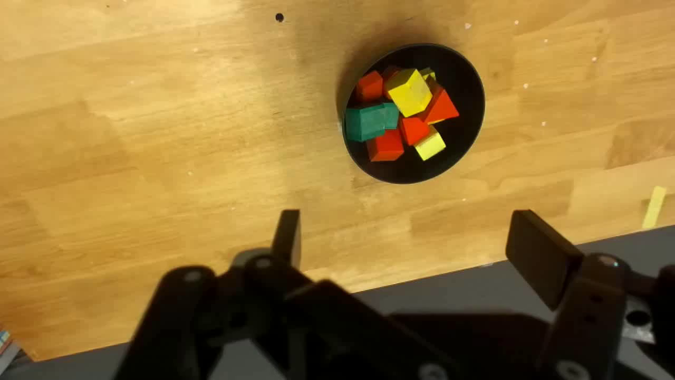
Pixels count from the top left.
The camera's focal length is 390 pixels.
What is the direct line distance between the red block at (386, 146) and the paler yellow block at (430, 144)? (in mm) 54 mm
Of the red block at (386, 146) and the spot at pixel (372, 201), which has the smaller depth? The red block at (386, 146)
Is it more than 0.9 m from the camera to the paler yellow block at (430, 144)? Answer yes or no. No
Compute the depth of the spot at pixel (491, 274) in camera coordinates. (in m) 0.697 m
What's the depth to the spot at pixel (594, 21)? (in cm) 49.0 cm
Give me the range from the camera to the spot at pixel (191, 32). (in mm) 432 mm
